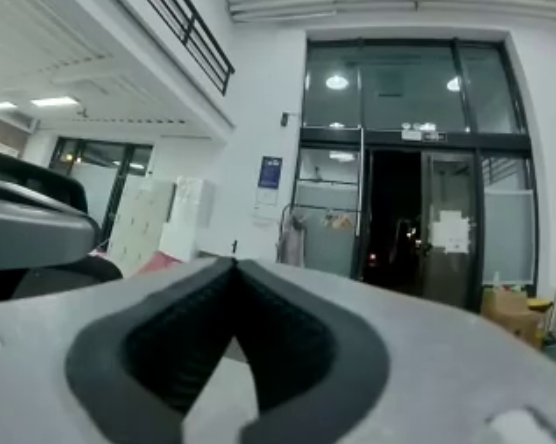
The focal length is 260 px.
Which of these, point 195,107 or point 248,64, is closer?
point 195,107

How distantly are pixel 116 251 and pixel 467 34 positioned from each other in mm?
7191

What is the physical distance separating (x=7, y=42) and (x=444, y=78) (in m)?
6.97

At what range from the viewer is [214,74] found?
3.70m

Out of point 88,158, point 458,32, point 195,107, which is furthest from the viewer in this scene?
point 88,158

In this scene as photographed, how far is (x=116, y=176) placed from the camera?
4874 mm

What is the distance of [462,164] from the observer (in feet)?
12.45

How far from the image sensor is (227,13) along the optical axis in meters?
3.77

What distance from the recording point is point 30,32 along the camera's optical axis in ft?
5.52

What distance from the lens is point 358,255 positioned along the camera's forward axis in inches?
157.12

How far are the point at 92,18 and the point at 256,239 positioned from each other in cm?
339.7

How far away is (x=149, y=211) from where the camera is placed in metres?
3.80

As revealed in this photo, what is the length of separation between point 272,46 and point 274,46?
0.04 metres

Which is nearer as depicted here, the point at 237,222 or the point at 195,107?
the point at 195,107

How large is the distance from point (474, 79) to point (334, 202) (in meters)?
3.39

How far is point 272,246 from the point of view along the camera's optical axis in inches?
154.25

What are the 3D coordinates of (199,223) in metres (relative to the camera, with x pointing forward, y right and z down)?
(3.842, -1.147, 0.059)

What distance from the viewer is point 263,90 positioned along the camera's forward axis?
4.07 m

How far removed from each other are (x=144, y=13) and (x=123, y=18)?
8.84 inches

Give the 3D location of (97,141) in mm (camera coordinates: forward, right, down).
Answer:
(5047, -4210, -1649)

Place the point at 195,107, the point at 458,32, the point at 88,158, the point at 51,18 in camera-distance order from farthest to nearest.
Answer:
the point at 88,158 → the point at 458,32 → the point at 195,107 → the point at 51,18

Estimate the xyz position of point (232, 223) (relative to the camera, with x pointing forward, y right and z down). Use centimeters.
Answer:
(403.7, -68.2, 4.1)

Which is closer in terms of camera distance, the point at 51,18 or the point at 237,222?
the point at 51,18
